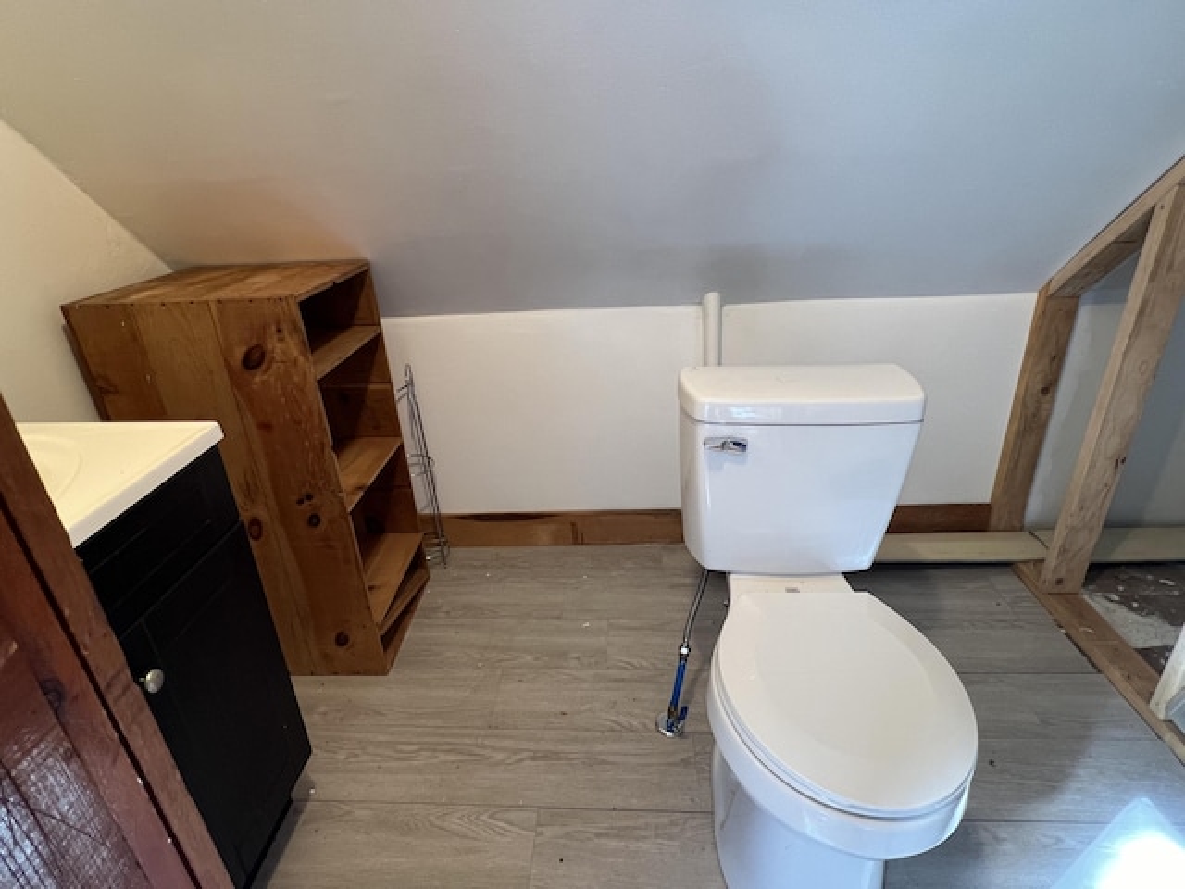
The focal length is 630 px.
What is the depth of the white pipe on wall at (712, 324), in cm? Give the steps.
Opposite edges: (711, 291), (711, 366)
True size ≈ 20.9 cm
Size in pixels = 366 - 291 = 75 px
Distance from the camera = focal length · true size / size in pixels = 630 · 20.9 / 75 = 175.6 cm
